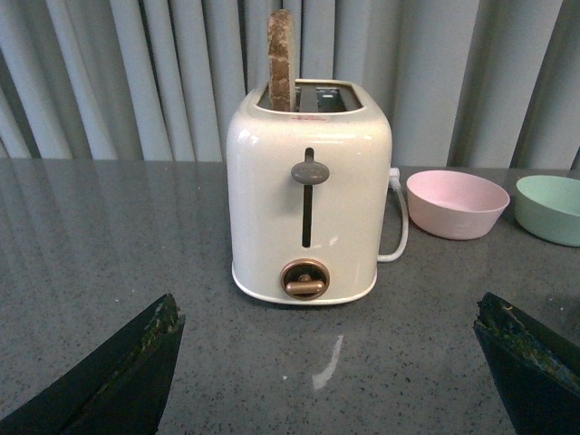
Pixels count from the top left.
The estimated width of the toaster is 11.8 cm.
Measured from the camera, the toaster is 22.5 cm away.
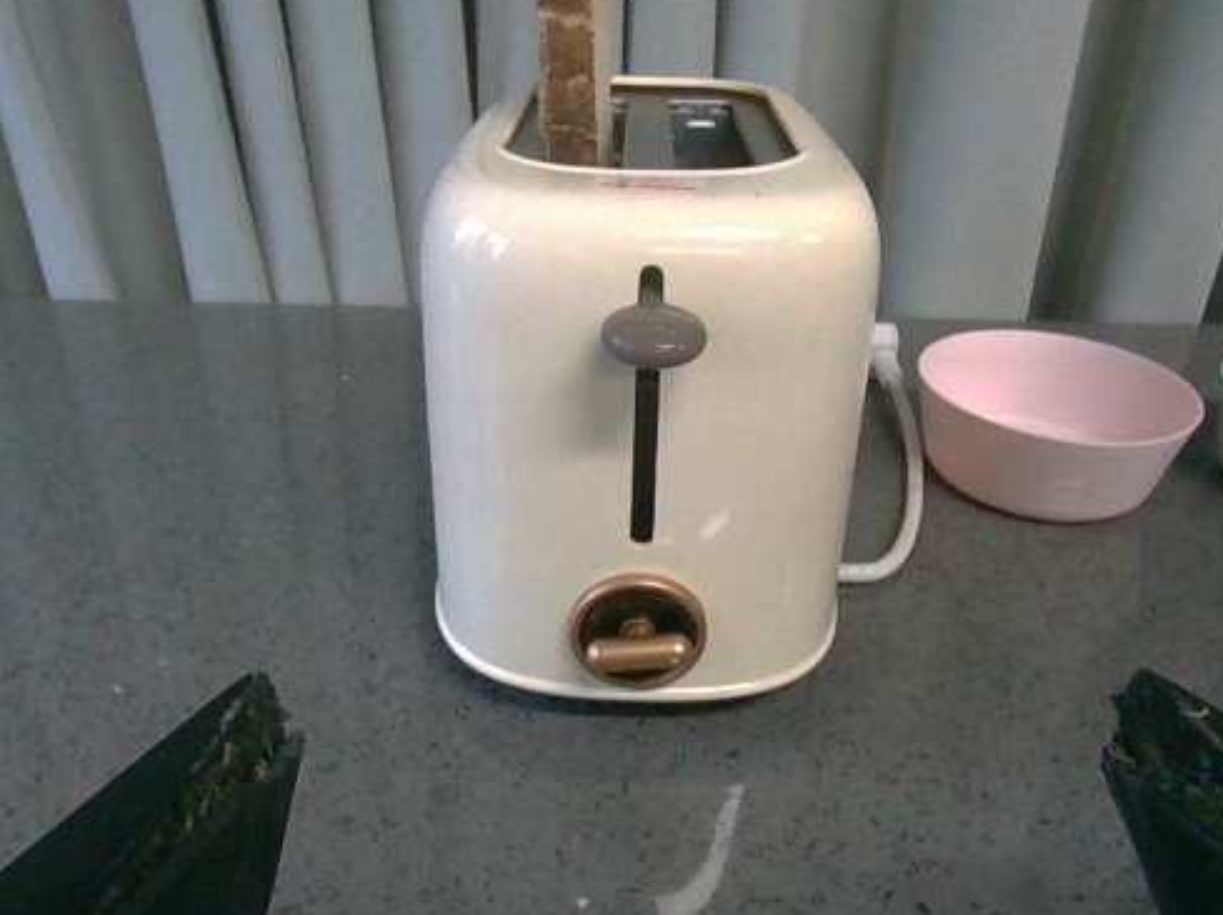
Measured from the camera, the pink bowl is 39.3 cm away.
